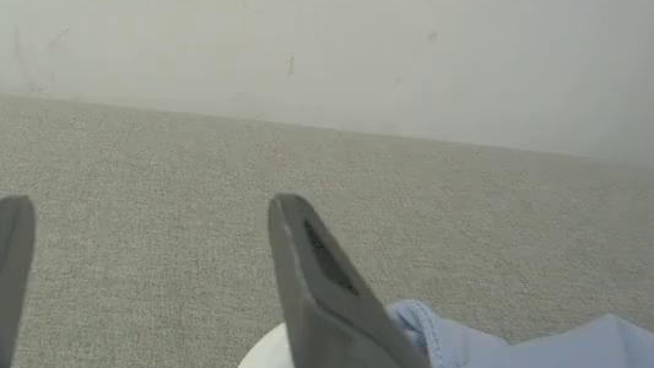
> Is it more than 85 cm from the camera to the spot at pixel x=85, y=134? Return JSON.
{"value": false}
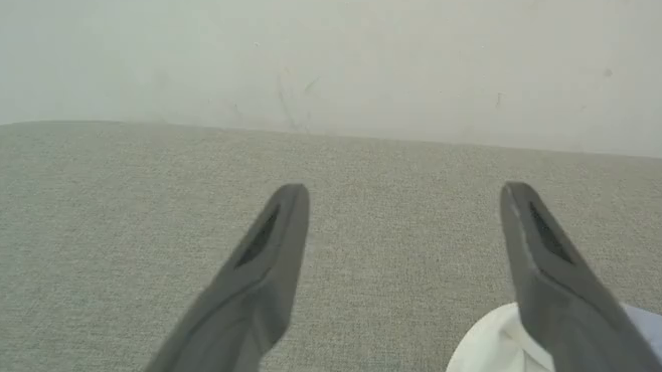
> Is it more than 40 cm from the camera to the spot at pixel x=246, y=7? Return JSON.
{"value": true}
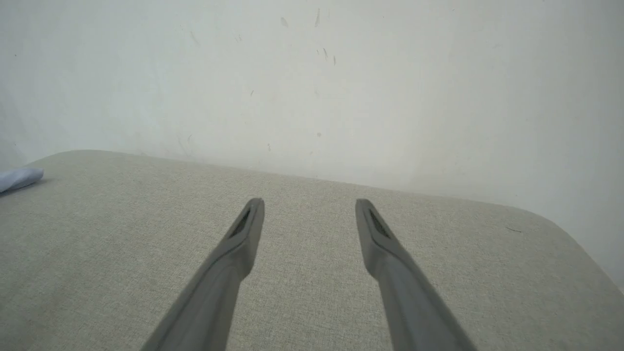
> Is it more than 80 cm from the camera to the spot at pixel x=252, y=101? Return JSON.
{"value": false}
